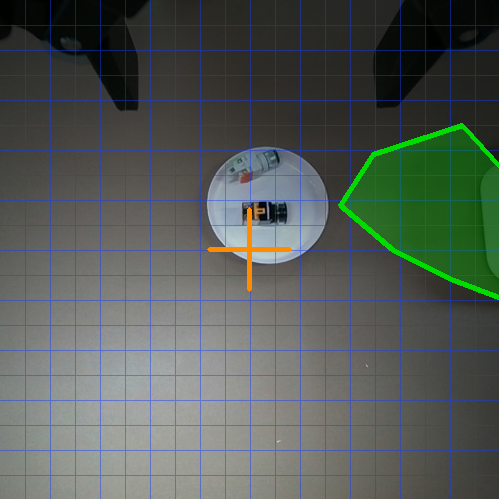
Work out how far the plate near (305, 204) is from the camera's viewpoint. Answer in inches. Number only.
24.7
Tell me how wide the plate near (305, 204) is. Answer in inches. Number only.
7.3
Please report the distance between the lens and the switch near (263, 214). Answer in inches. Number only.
23.3
